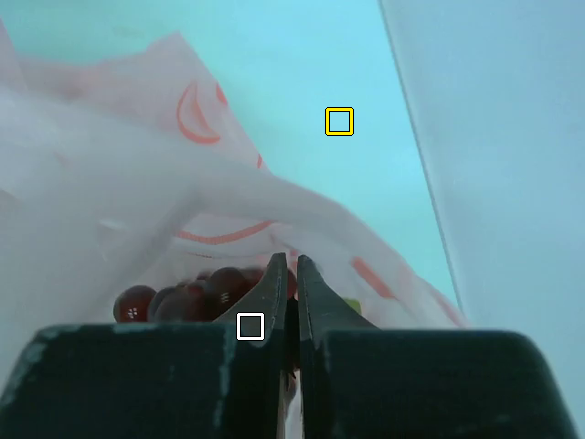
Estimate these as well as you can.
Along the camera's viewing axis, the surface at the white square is 7.8 centimetres out.
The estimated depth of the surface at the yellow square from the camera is 45.3 centimetres.
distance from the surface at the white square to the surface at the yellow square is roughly 40.9 centimetres
